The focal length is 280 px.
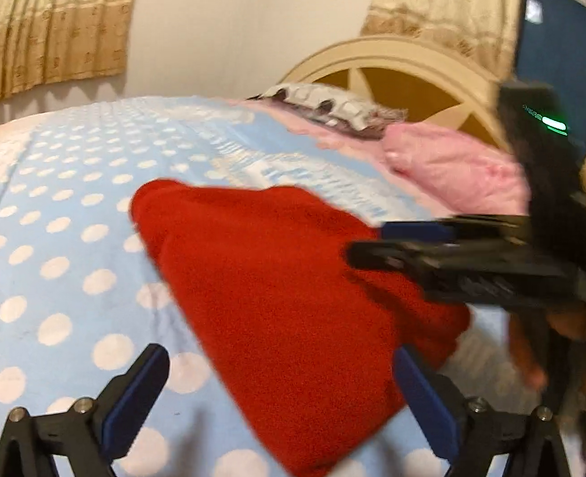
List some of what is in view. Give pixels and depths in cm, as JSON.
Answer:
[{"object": "cream headboard", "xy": [400, 59], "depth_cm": 101.4}, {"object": "red garment", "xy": [286, 321], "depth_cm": 15.8}, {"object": "pink pillow", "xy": [458, 172], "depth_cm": 58.5}, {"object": "patterned pillow", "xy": [327, 104], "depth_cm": 101.0}]

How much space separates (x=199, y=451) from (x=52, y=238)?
261 mm

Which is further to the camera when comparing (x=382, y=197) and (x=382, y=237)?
(x=382, y=197)

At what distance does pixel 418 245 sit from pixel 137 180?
1.191 ft

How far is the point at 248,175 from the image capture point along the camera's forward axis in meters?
0.429

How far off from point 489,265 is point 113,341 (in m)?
0.228

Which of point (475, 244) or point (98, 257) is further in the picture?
point (98, 257)

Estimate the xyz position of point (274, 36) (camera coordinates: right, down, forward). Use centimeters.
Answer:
(-10.6, -146.3, 159.6)

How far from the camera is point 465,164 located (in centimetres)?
59.1

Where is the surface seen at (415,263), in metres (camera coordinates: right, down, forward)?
(0.056, 0.010, 0.118)

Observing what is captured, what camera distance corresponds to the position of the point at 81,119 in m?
0.584

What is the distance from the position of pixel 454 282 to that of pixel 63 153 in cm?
61.3

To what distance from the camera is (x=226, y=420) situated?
0.450ft

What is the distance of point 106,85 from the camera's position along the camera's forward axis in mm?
1364

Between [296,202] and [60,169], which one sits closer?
[296,202]

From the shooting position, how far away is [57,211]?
0.816 ft

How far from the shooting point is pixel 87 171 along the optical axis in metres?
0.341

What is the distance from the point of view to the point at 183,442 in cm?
11.7
